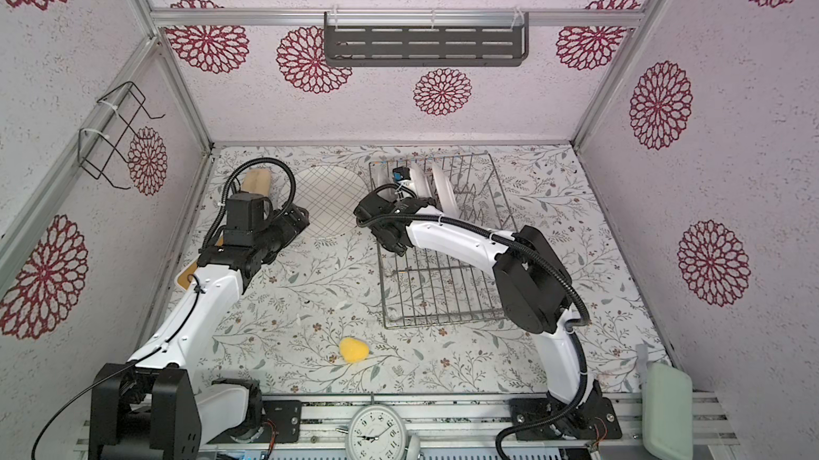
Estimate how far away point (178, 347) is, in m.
0.449
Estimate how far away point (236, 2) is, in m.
0.923
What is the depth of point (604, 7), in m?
0.951
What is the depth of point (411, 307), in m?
0.891
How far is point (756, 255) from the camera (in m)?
0.704
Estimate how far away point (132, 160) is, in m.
0.909
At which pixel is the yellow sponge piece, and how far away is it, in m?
(353, 350), 0.829 m
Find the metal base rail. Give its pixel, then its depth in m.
(442, 427), 0.757 m
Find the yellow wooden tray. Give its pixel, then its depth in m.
(182, 278), 0.892 m
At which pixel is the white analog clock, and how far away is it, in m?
(375, 433), 0.714 m
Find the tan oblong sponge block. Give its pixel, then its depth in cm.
(256, 181), 108.9 cm
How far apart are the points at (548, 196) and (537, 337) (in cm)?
62.1
